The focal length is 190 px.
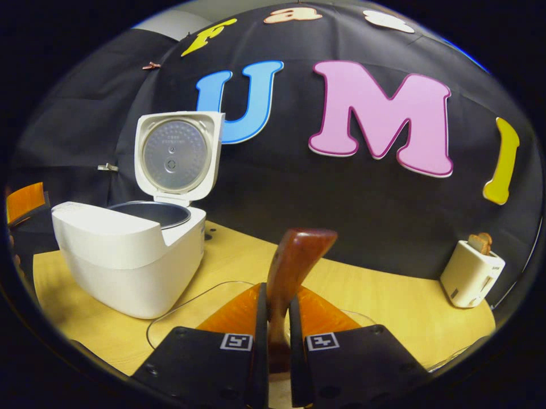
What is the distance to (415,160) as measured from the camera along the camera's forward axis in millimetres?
324

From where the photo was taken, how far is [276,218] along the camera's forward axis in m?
0.548

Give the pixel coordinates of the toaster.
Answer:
[472,273]

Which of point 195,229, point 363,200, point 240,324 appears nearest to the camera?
point 240,324

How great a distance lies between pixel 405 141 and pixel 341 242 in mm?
358

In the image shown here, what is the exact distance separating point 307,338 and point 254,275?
15.06 inches

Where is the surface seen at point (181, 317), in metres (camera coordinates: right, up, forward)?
(-0.163, -0.225, 0.236)

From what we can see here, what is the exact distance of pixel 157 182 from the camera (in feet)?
1.402

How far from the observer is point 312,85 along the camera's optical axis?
372 millimetres

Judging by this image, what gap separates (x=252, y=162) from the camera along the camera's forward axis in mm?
510

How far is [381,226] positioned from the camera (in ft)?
1.385

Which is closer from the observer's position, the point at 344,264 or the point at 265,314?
the point at 265,314

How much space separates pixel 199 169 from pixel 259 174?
0.582 feet

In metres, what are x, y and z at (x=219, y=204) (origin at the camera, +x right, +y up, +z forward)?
(-0.187, 0.002, 0.624)

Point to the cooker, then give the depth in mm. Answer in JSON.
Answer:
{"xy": [129, 255], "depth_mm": 159}

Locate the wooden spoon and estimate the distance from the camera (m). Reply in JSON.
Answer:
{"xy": [293, 267], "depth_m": 0.095}

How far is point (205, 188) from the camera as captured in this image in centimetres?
40.8

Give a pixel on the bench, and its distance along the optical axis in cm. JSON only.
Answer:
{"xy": [391, 307], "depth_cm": 30.0}

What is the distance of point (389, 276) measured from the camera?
1.476 feet

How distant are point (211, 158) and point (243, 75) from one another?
1.113ft

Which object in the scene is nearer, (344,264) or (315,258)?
(315,258)
